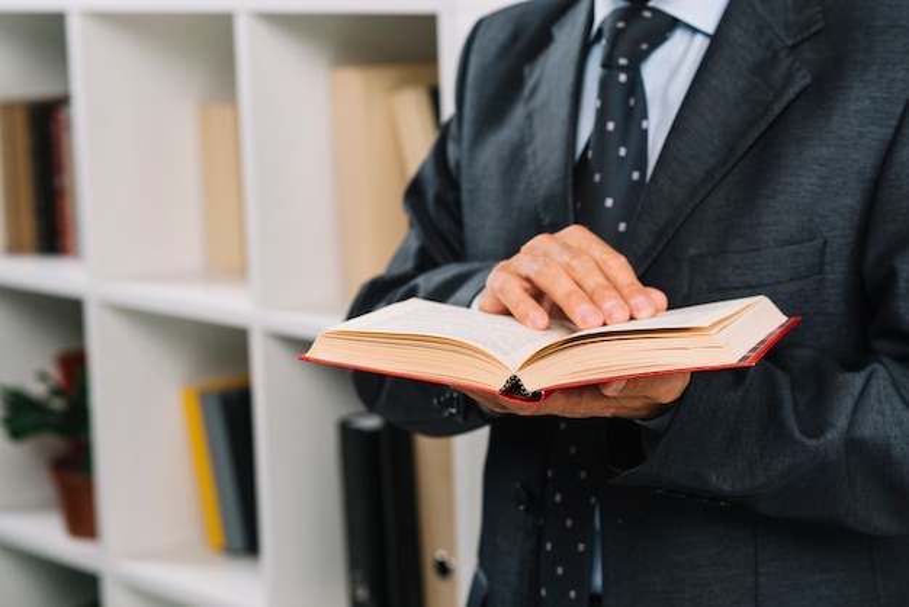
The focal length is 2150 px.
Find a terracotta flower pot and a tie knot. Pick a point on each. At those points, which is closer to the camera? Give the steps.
Terracotta flower pot: at (74, 498), depth ≈ 263.2 cm
Tie knot: at (633, 35), depth ≈ 166.7 cm
Depths: 166.7 < 263.2
Answer: tie knot
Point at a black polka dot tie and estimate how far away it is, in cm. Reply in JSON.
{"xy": [612, 224], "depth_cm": 166.6}
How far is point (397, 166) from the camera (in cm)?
220.4
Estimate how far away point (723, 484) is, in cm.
152.7
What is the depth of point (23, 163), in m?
2.724
